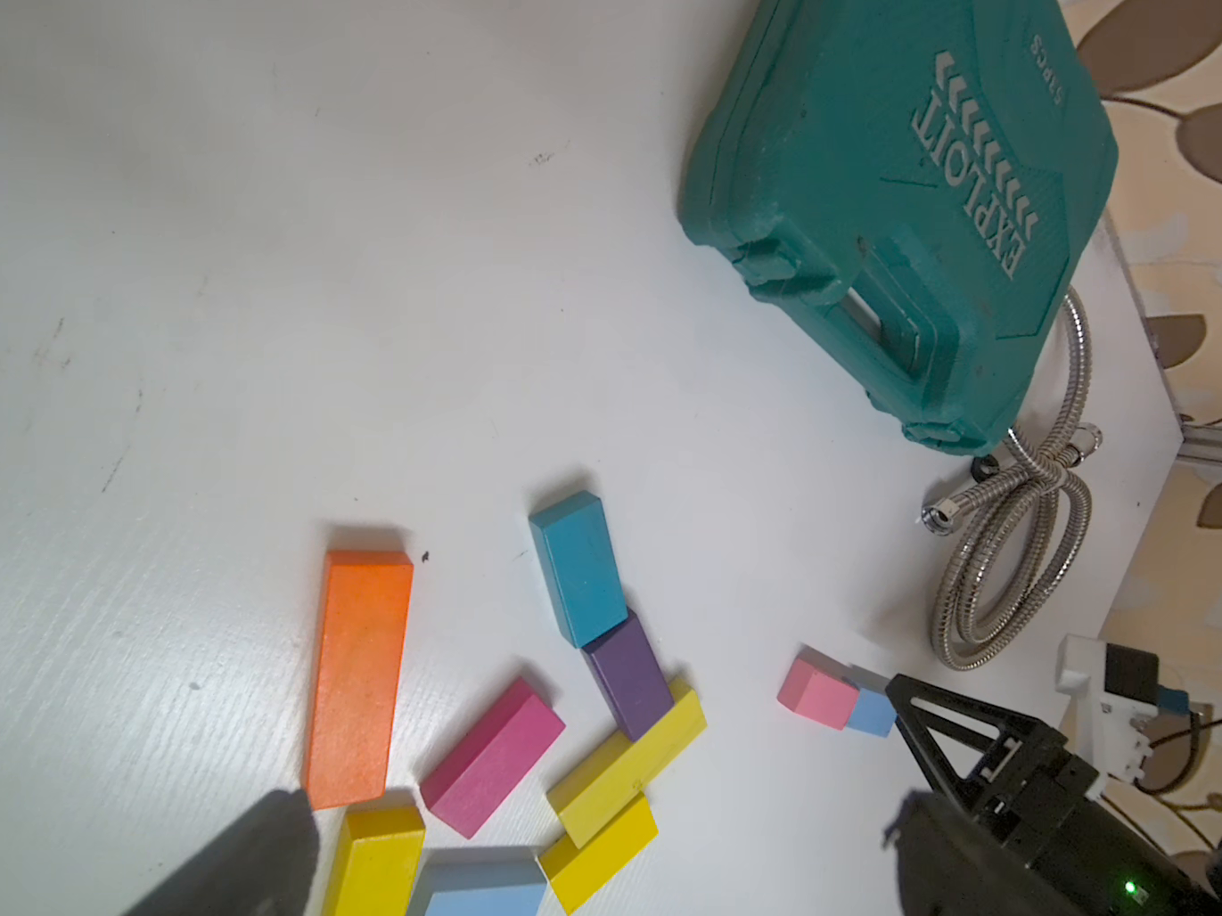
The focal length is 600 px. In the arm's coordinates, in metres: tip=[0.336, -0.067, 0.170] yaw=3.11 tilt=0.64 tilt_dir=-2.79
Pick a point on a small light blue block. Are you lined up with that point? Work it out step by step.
Small light blue block: at (574, 547)
Going straight down, the gripper lands at: (370, 547)
Offset right in the picture ≈ 0.079 m
Offset up in the picture ≈ -0.013 m
Picture right, in the arm's axes = (cos(yaw), sin(yaw)) = (cos(3.11), sin(3.11)) = (-1.000, 0.032)
Picture up, in the arm's axes = (-sin(yaw), cos(yaw)) = (-0.032, -1.000)
Move = offset right × picture right + offset up × picture up = 0.079 × (-1.000, 0.032) + (-0.013) × (-0.032, -1.000) = (-0.079, 0.016) m
Target = tip + move = (0.336, -0.067) + (-0.079, 0.016) = (0.257, -0.051) m
Length of the move = √((-0.079)² + 0.016²) = 0.081 m
Lined up (within 0.02 m)? 0.081 ≥ 0.02, so no
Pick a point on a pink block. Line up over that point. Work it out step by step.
Pink block: at (514, 733)
Going straight down, the gripper lands at: (370, 547)
Offset right in the picture ≈ 0.051 m
Offset up in the picture ≈ -0.088 m
Picture right, in the arm's axes = (cos(yaw), sin(yaw)) = (cos(3.11), sin(3.11)) = (-1.000, 0.032)
Picture up, in the arm's axes = (-sin(yaw), cos(yaw)) = (-0.032, -1.000)
Move = offset right × picture right + offset up × picture up = 0.051 × (-1.000, 0.032) + (-0.088) × (-0.032, -1.000) = (-0.048, 0.090) m
Target = tip + move = (0.336, -0.067) + (-0.048, 0.090) = (0.288, 0.023) m
Length of the move = √((-0.048)² + 0.090²) = 0.102 m
Lined up before the move (within 0.02 m)? 0.102 ≥ 0.02, so no
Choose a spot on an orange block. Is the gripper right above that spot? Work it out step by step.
Orange block: at (366, 595)
Going straight down, the gripper lands at: (370, 547)
Offset right in the picture ≈ -0.005 m
Offset up in the picture ≈ -0.014 m
Picture right, in the arm's axes = (cos(yaw), sin(yaw)) = (cos(3.11), sin(3.11)) = (-1.000, 0.032)
Picture up, in the arm's axes = (-sin(yaw), cos(yaw)) = (-0.032, -1.000)
Move = offset right × picture right + offset up × picture up = -0.005 × (-1.000, 0.032) + (-0.014) × (-0.032, -1.000) = (0.005, 0.014) m
Target = tip + move = (0.336, -0.067) + (0.005, 0.014) = (0.341, -0.053) m
Length of the move = √(0.005² + 0.014²) = 0.015 m
Lined up (within 0.02 m)? 0.015 < 0.02, so yes
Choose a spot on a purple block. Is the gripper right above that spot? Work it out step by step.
Purple block: at (621, 655)
Going straight down, the gripper lands at: (370, 547)
Offset right in the picture ≈ 0.106 m
Offset up in the picture ≈ -0.071 m
Picture right, in the arm's axes = (cos(yaw), sin(yaw)) = (cos(3.11), sin(3.11)) = (-1.000, 0.032)
Picture up, in the arm's axes = (-sin(yaw), cos(yaw)) = (-0.032, -1.000)
Move = offset right × picture right + offset up × picture up = 0.106 × (-1.000, 0.032) + (-0.071) × (-0.032, -1.000) = (-0.104, 0.074) m
Target = tip + move = (0.336, -0.067) + (-0.104, 0.074) = (0.232, 0.007) m
Length of the move = √((-0.104)² + 0.074²) = 0.128 m
Lined up (within 0.02 m)? 0.128 ≥ 0.02, so no
